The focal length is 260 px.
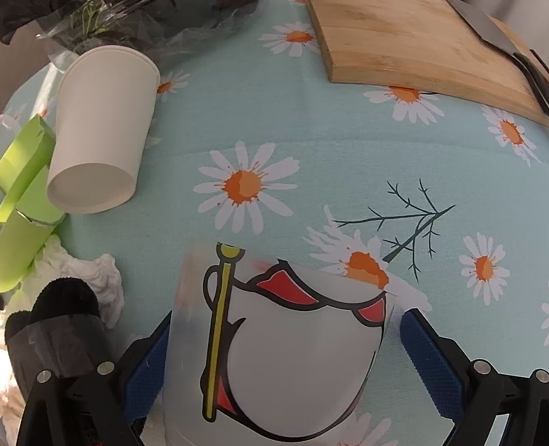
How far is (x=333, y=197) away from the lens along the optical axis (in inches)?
5.00

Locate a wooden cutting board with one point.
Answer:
[409,32]

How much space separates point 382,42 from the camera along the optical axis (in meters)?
0.148

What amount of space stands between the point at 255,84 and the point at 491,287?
0.638ft

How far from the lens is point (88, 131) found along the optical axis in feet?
0.308

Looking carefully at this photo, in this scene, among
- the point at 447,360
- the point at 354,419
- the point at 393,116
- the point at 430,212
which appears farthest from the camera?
the point at 393,116

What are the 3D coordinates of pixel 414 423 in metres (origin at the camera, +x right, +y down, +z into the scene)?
(0.069, 0.100, 0.086)

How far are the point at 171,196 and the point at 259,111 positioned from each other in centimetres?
7.3

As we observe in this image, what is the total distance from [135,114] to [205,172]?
55 millimetres

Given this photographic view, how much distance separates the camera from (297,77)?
158mm

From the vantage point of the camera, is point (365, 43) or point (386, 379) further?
point (365, 43)

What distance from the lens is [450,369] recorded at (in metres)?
0.059

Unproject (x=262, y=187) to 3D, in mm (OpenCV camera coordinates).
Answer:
(-6, -18, 132)

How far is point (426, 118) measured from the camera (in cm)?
14.1

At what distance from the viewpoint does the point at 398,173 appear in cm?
12.9

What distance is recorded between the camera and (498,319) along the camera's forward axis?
97 millimetres

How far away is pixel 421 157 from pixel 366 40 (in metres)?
0.102

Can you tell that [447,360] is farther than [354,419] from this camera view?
No
